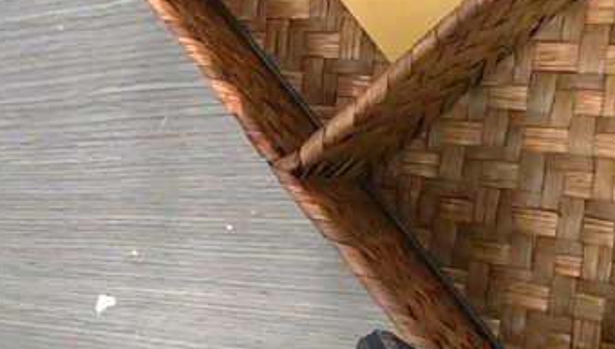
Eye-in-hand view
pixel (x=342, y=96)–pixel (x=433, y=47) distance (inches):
3
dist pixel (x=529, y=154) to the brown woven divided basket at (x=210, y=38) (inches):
4
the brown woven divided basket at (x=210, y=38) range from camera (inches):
10
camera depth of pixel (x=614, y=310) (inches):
10
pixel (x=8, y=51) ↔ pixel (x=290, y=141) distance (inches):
7
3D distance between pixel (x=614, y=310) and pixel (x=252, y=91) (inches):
5
